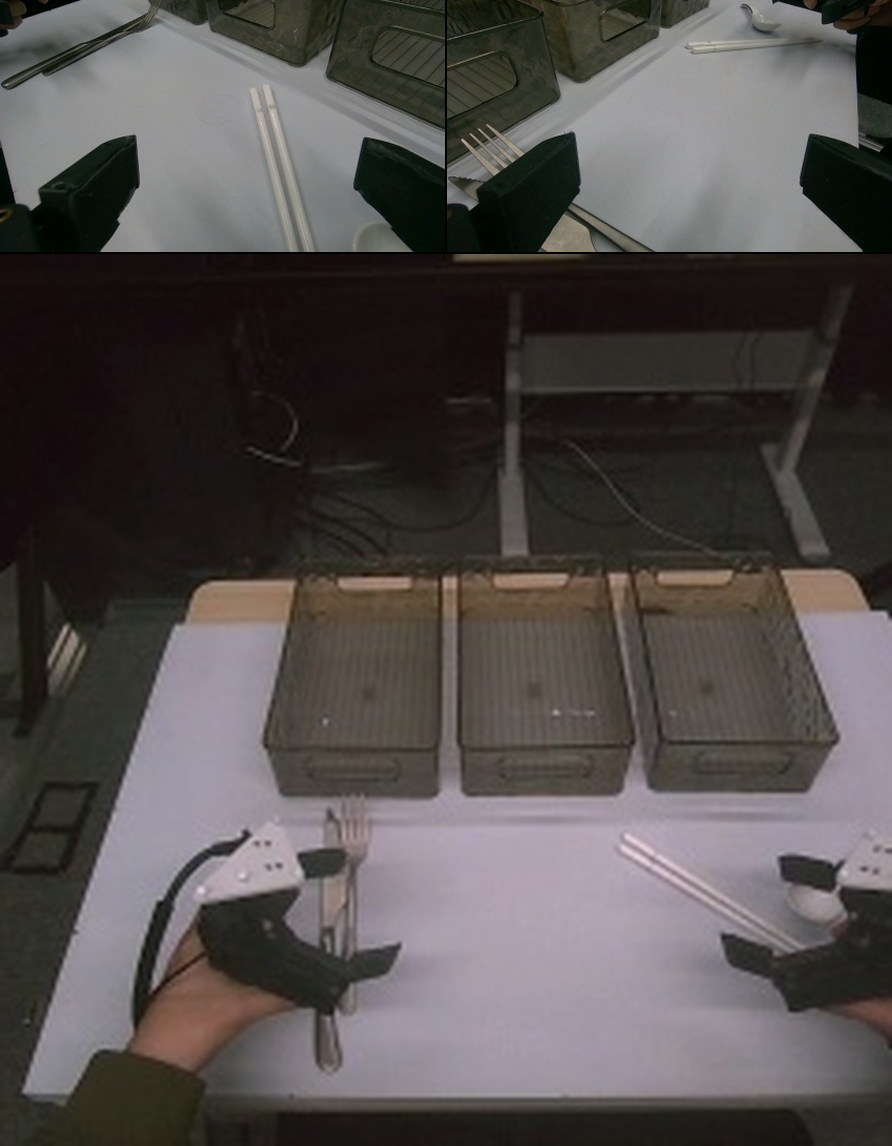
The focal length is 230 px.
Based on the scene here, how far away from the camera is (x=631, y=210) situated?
0.501ft

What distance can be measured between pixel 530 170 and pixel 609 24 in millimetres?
307

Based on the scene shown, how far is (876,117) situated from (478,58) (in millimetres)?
1659

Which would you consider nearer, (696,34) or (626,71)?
(626,71)

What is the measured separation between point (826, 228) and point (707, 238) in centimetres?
8.8

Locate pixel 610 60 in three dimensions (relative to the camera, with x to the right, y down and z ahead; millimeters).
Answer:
(-66, -73, 253)

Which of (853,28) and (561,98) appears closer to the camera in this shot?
(561,98)

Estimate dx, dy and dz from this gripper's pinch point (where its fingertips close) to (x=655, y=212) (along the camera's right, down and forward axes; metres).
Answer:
(-0.019, 0.051, 0.040)

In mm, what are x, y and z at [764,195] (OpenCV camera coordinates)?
(72, 53, 172)

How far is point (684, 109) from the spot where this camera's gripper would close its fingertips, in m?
0.116

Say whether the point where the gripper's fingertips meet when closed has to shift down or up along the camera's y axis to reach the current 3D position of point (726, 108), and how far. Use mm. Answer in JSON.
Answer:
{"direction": "up", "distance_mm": 26}

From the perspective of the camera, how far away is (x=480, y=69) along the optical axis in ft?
0.752

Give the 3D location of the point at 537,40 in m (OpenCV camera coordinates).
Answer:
(-0.099, -0.064, 0.170)

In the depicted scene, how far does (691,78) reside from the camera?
0.872 ft

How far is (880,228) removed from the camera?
0.061 m

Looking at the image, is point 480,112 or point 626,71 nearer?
point 480,112

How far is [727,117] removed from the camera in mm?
227

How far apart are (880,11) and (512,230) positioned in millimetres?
455

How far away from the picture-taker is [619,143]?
0.190 meters

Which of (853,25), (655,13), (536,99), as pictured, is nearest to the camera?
(536,99)

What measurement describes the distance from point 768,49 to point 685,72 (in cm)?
15.4

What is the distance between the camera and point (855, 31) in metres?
0.330

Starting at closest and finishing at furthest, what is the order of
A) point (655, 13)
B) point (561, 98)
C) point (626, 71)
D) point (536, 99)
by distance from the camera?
point (536, 99)
point (561, 98)
point (626, 71)
point (655, 13)

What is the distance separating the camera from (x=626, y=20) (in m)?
0.331

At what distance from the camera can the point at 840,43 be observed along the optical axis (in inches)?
15.03

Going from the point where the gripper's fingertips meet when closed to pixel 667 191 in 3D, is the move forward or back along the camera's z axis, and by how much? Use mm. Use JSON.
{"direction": "forward", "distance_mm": 52}

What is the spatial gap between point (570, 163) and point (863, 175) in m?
0.089
